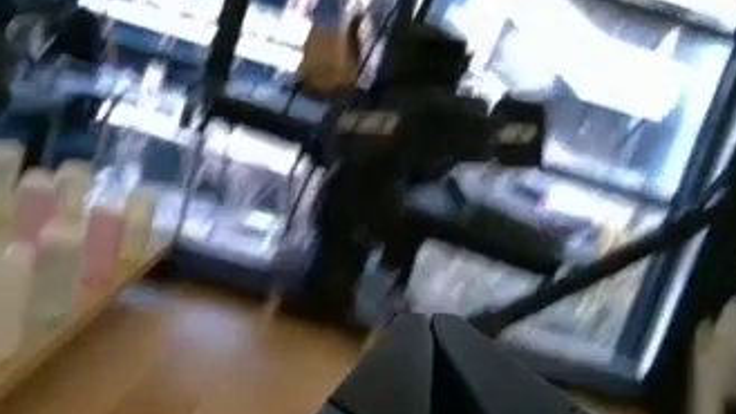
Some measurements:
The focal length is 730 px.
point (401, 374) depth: 81 millimetres
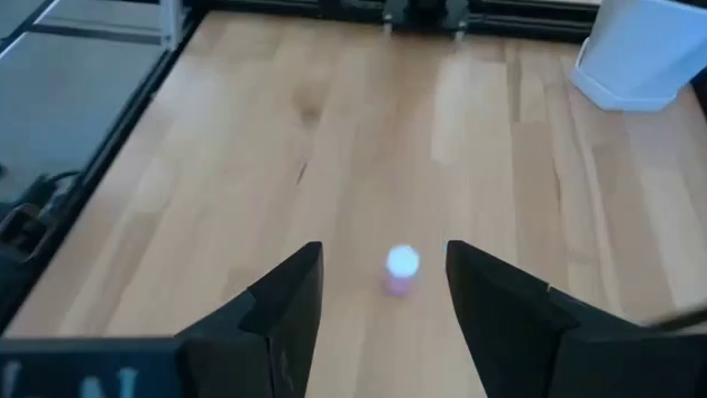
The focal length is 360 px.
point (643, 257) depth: 365 millimetres
